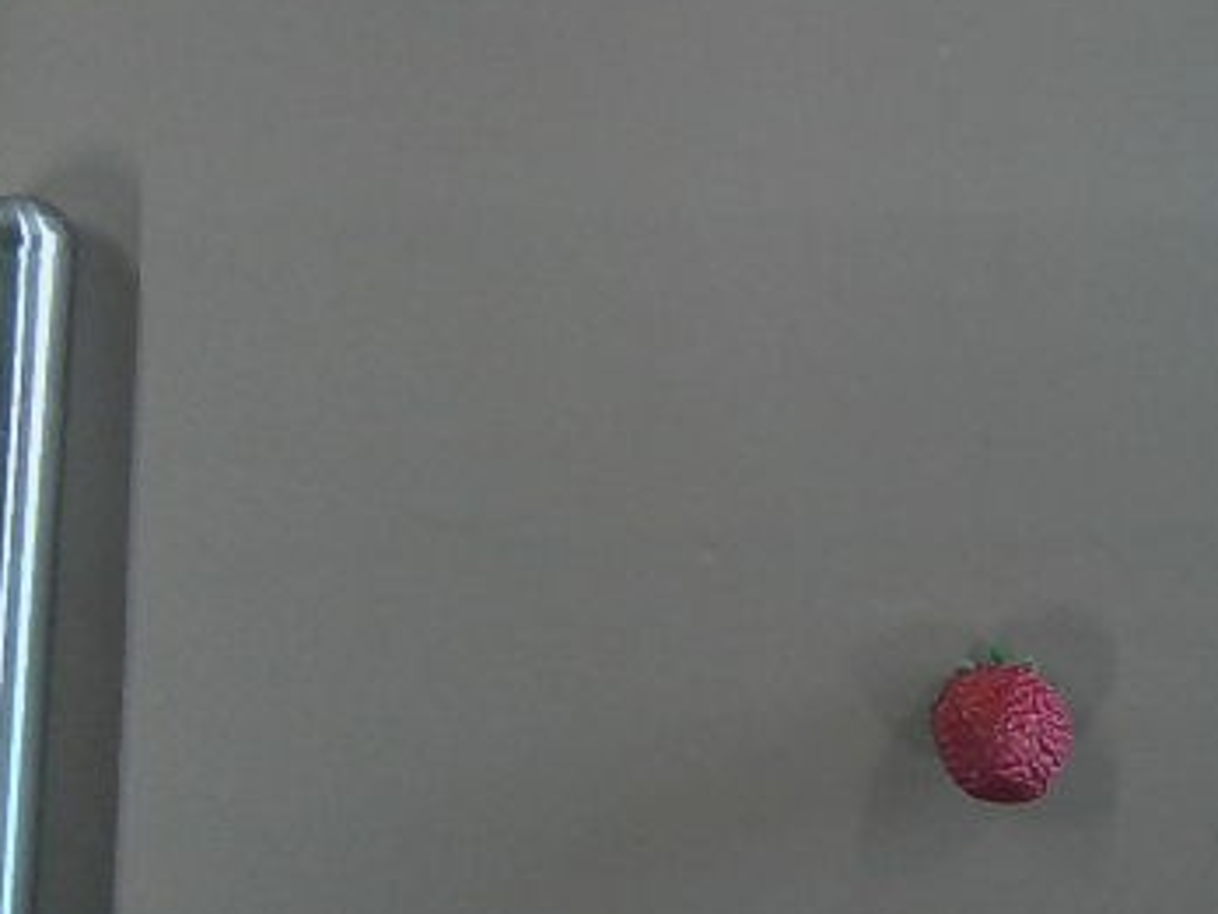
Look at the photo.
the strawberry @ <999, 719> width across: 30 millimeters
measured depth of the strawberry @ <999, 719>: 351 millimeters
